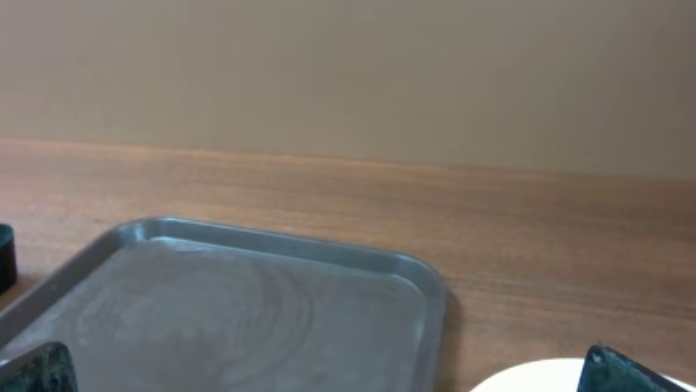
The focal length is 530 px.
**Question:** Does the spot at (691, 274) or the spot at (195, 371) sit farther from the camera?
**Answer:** the spot at (691, 274)

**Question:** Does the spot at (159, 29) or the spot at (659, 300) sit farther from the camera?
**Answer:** the spot at (159, 29)

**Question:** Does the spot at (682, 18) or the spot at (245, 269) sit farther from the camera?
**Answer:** the spot at (682, 18)

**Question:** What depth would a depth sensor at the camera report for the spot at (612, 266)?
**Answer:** ~44.9 centimeters

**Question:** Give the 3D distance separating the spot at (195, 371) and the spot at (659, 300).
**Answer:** ~34.5 centimeters

